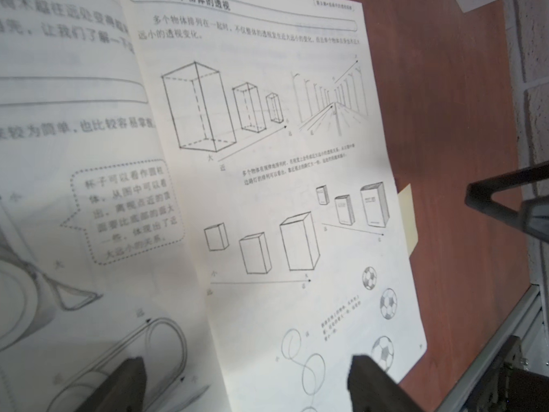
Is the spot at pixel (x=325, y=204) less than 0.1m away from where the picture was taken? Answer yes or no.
no

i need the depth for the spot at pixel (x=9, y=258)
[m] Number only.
0.079

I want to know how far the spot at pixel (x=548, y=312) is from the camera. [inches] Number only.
22.4

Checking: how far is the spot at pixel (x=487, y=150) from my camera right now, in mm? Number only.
432

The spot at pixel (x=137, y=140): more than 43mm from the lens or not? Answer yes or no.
yes

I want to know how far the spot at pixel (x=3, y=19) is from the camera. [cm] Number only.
7.9

